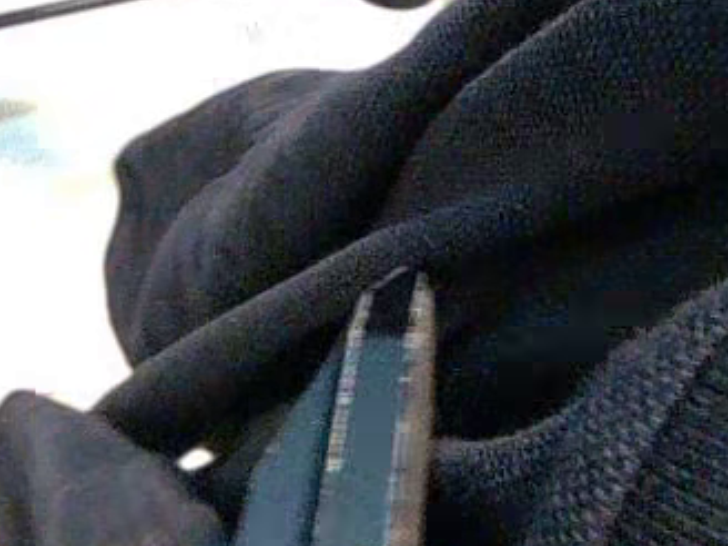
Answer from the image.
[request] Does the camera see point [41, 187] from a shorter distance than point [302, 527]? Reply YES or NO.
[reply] NO.
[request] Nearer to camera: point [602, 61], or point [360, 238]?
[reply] Point [602, 61].
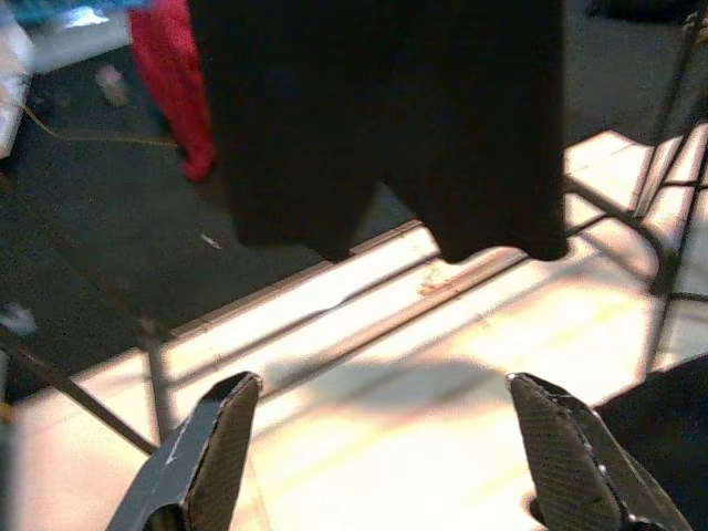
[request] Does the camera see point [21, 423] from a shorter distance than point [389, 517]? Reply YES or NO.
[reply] NO.
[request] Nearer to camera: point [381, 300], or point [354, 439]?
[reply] Point [354, 439].
